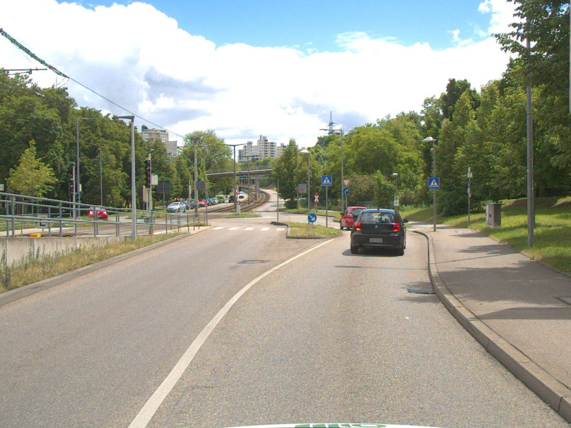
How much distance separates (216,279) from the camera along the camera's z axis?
39.9 ft

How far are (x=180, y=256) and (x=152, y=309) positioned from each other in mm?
8530

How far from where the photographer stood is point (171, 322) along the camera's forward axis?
25.7 ft

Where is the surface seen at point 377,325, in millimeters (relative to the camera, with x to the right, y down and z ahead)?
(1215, 1406, 7594)

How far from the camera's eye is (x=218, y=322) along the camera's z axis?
25.6 ft

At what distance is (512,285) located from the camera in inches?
400

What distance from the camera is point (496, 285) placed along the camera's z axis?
33.2ft

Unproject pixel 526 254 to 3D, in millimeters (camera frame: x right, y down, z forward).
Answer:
(6634, 1060, 15584)

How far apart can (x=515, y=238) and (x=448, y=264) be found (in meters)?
8.13

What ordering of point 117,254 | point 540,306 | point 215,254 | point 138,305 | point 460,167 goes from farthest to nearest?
point 460,167, point 215,254, point 117,254, point 138,305, point 540,306

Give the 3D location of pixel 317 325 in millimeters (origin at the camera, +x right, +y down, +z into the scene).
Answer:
(428, 1401, 7579)

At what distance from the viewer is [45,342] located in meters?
6.73

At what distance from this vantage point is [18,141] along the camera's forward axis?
2449 inches

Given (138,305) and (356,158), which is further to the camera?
(356,158)

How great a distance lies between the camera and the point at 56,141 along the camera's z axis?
215 feet

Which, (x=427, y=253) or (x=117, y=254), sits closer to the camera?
(x=117, y=254)

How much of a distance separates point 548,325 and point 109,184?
71.9 meters

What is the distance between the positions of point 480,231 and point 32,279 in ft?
75.8

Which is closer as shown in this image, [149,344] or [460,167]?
[149,344]

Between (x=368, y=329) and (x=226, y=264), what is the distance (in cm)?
802

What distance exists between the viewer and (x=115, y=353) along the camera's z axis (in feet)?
20.5

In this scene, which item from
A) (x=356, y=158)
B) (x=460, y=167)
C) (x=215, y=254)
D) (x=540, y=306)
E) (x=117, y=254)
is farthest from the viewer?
(x=356, y=158)

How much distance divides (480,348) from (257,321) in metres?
2.91
